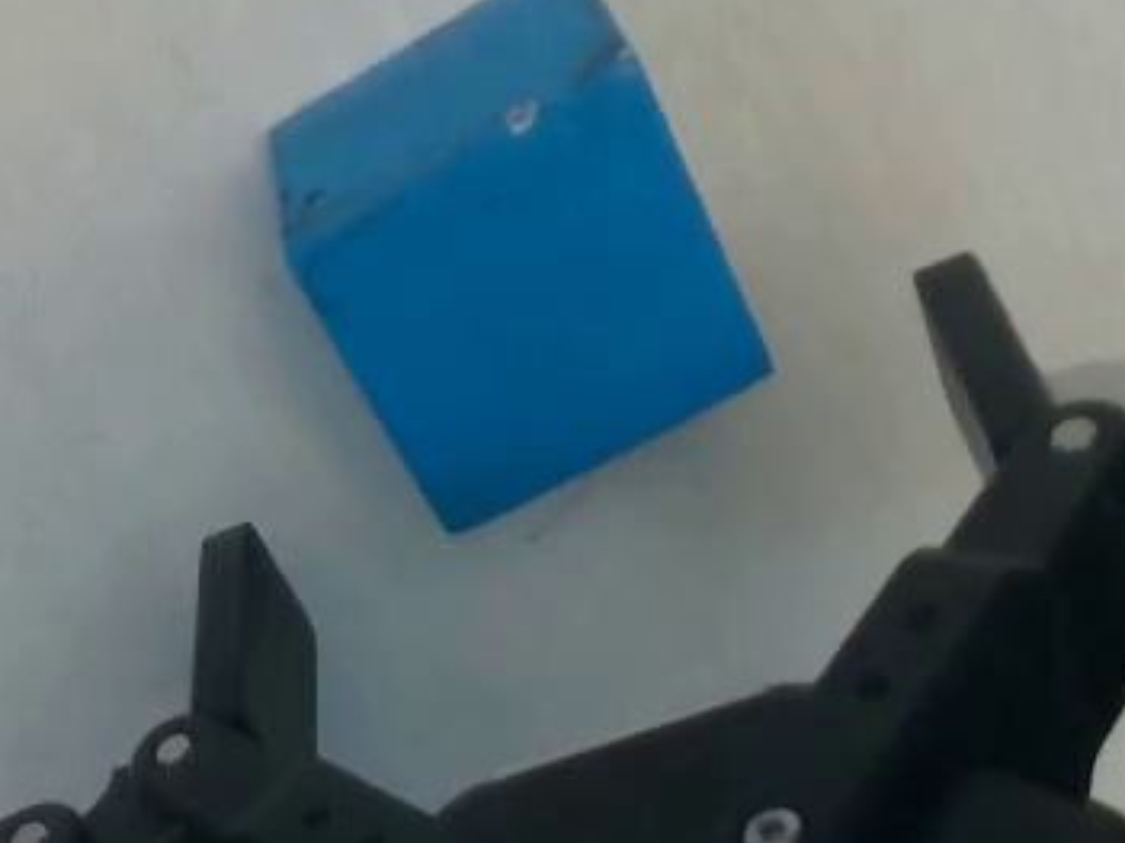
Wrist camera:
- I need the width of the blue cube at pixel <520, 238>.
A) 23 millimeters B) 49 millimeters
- B
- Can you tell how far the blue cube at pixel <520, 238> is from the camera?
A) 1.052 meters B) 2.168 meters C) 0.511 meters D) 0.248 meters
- D
